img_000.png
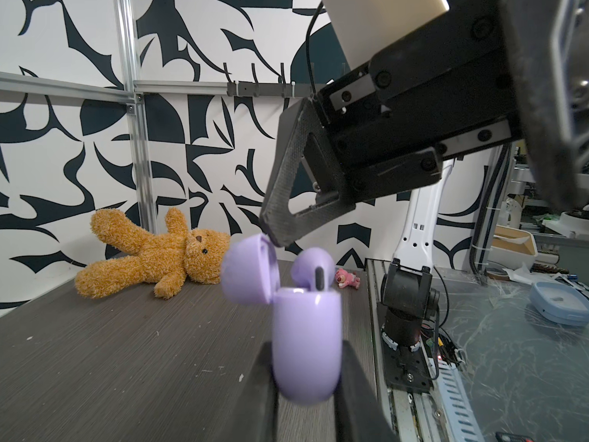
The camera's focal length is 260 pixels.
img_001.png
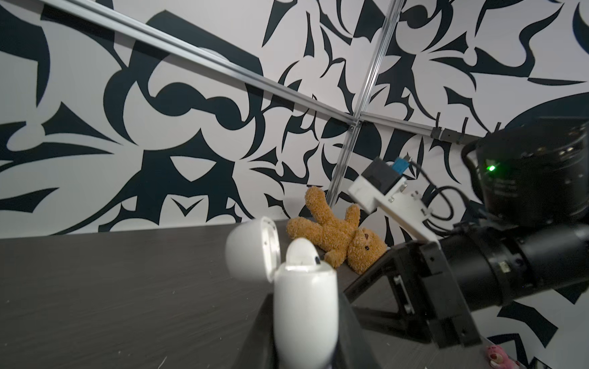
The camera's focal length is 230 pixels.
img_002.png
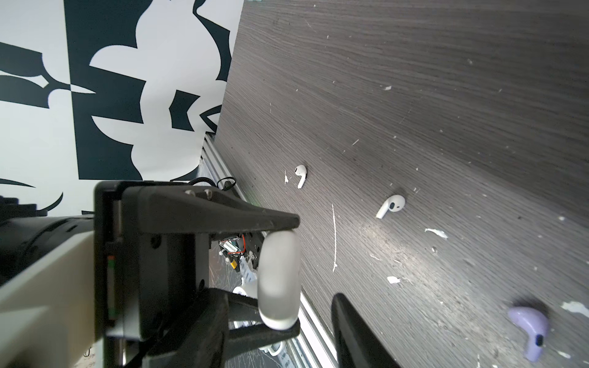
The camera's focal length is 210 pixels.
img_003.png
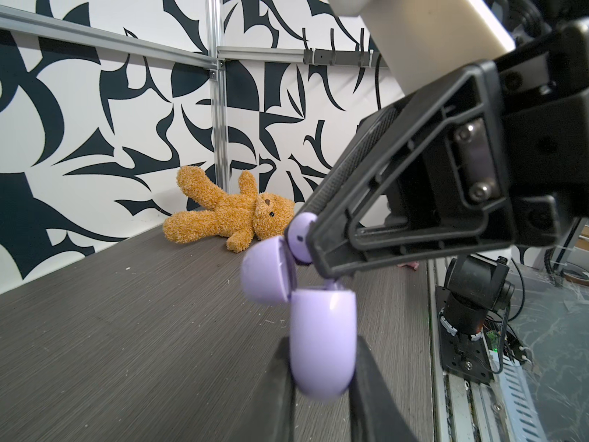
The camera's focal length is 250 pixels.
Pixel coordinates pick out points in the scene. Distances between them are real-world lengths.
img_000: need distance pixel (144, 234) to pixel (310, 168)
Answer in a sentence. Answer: That's roughly 24.5 in.
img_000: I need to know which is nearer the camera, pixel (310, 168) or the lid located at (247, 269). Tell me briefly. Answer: The lid located at (247, 269).
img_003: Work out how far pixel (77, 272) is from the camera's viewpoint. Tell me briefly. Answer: Roughly 21.2 in.
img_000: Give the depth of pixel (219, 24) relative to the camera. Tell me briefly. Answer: Close to 27.0 in.
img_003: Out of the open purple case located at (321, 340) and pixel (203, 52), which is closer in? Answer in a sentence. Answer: I'd say the open purple case located at (321, 340).
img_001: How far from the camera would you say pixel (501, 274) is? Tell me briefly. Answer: Roughly 6.4 in from the viewpoint.
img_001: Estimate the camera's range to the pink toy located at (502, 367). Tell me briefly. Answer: 18.4 in from the camera.
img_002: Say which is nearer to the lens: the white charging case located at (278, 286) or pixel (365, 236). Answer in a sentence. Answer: The white charging case located at (278, 286) is closer.
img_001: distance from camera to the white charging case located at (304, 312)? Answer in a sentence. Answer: It's 2.8 in away.
